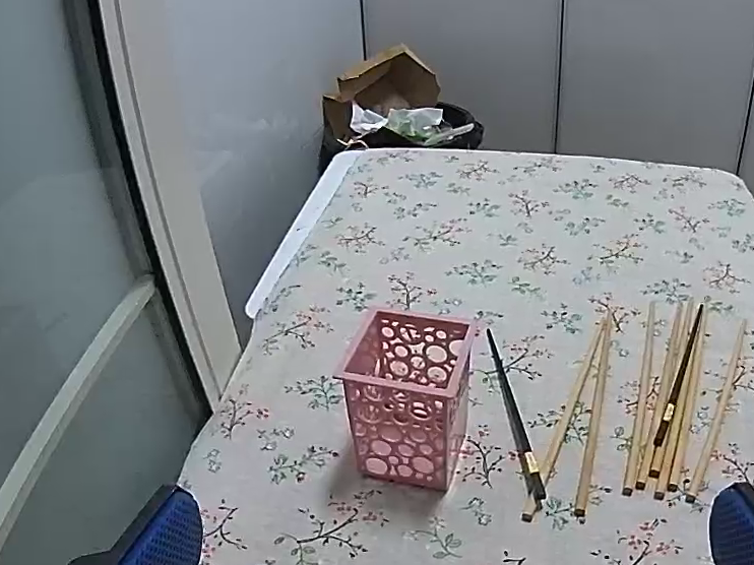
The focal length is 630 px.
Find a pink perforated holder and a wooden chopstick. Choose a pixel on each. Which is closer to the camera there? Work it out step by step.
Pink perforated holder: pixel (422, 390), depth ≈ 37.6 cm
Wooden chopstick: pixel (591, 441), depth ≈ 46.8 cm
Depths: 37.6 < 46.8
Closer: pink perforated holder
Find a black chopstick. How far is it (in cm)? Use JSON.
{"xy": [523, 450], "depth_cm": 45.9}
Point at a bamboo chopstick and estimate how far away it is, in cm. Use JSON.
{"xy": [733, 367], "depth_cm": 53.2}
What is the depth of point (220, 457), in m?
0.444
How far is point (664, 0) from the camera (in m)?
1.045
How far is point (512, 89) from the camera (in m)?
1.211
